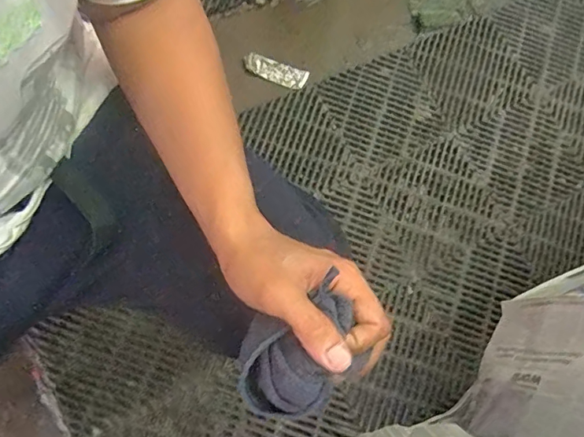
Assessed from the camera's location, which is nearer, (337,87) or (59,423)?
(59,423)

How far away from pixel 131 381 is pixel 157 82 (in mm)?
522

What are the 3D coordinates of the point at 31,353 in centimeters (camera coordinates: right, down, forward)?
(-40.0, 20.7, 72.6)

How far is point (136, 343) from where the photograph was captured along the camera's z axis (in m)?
0.746

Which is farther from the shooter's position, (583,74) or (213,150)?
(583,74)

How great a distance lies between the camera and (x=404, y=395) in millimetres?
768

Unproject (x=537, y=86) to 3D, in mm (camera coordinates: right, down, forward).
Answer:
(472, -254, 906)

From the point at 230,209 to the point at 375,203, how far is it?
1.701ft

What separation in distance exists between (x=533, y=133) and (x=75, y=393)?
0.912 meters

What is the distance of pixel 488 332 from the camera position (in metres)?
0.798

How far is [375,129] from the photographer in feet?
2.859

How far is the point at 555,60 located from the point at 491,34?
138 mm

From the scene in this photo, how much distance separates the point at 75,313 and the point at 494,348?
61.8 centimetres

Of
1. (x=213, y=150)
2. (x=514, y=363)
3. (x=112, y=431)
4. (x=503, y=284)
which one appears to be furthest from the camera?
(x=503, y=284)

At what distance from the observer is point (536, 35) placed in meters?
0.949

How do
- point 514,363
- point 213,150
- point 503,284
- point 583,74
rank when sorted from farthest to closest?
1. point 583,74
2. point 503,284
3. point 514,363
4. point 213,150

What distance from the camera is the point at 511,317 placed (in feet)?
2.022

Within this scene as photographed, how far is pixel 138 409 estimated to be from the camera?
0.725 metres

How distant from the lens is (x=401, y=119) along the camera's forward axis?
0.881m

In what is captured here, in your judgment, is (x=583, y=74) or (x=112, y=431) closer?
(x=112, y=431)

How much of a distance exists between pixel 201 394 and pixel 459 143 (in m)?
0.630

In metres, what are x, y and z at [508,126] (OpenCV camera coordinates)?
(0.409, -0.174, 0.894)

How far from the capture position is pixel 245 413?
2.395ft
